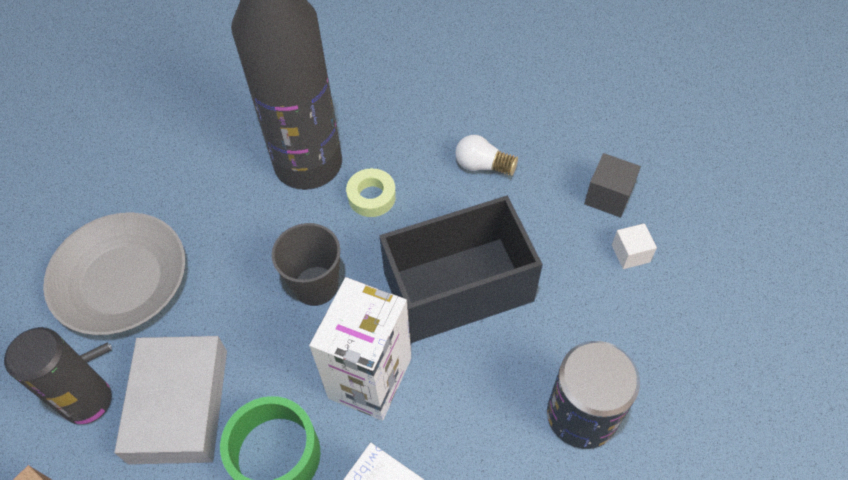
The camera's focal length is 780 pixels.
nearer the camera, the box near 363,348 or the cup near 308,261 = box
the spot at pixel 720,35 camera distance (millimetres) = 1092
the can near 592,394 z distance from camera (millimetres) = 710
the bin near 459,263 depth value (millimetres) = 906
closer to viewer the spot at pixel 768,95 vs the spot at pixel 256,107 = spot at pixel 256,107
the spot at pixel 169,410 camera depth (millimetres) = 781
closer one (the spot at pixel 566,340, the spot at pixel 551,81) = spot at pixel 566,340
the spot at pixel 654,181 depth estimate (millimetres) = 965
